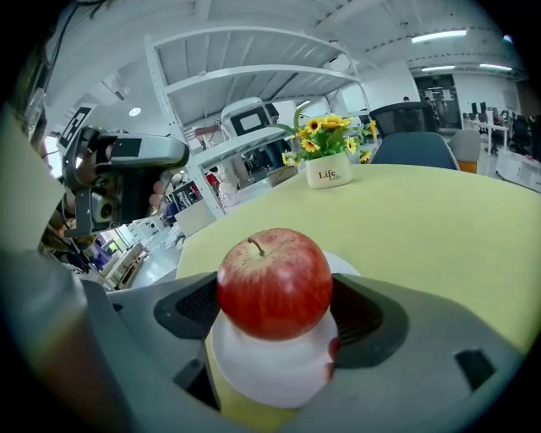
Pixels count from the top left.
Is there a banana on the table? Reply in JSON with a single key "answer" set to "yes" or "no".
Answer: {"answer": "no"}
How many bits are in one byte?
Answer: Eight bits
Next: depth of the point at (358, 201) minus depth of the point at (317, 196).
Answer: roughly -0.079 m
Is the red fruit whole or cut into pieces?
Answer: The red fruit is whole.
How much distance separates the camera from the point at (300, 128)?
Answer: roughly 0.259 m
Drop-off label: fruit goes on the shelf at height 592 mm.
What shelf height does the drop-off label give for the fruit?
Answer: The label gives a shelf height of 592 mm.
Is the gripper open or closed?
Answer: Partly open, around the fruit
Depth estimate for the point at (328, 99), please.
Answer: roughly 1.413 m
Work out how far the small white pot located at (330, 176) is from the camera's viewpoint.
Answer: roughly 0.285 m
